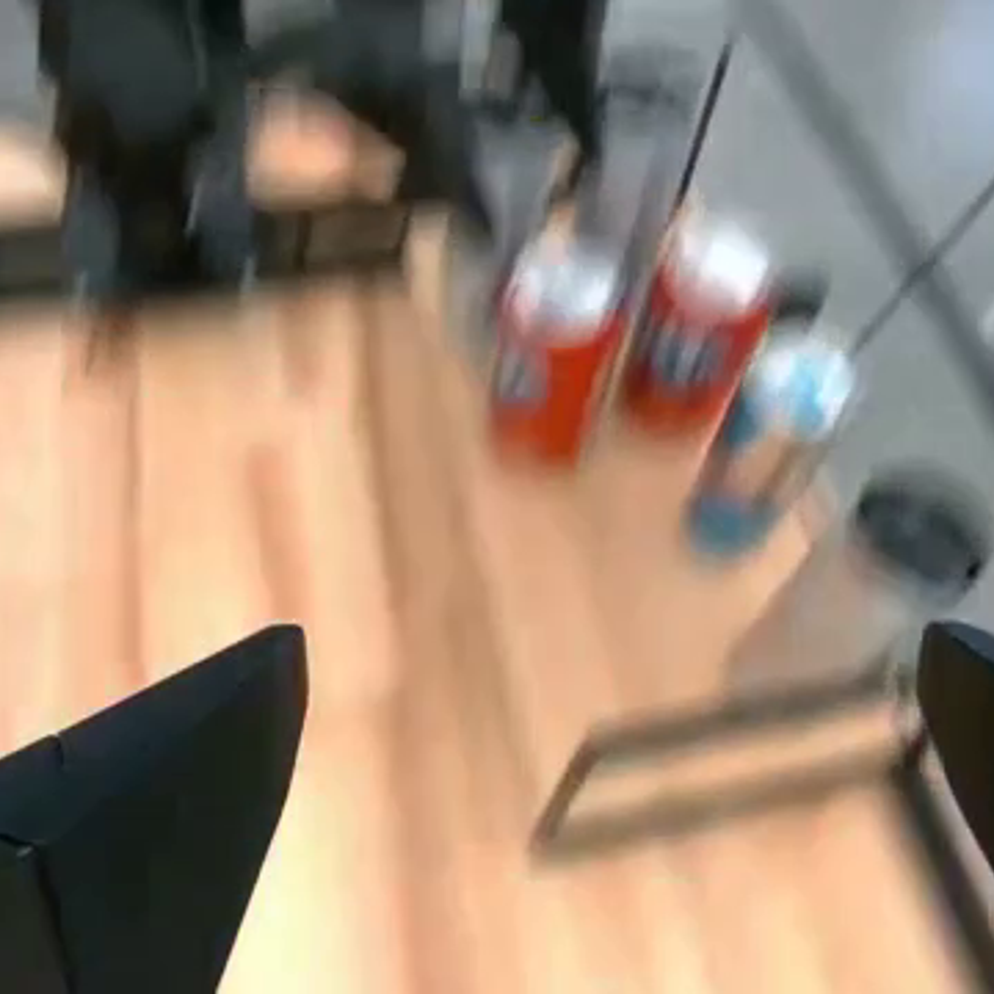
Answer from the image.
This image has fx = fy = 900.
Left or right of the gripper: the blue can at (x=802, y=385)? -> Confirmed: right.
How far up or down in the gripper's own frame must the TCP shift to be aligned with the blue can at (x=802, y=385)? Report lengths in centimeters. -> Move 3.8 centimeters down.
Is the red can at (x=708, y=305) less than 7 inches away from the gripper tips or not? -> no
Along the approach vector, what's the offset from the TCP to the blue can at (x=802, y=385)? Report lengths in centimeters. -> About 30.1 centimeters.
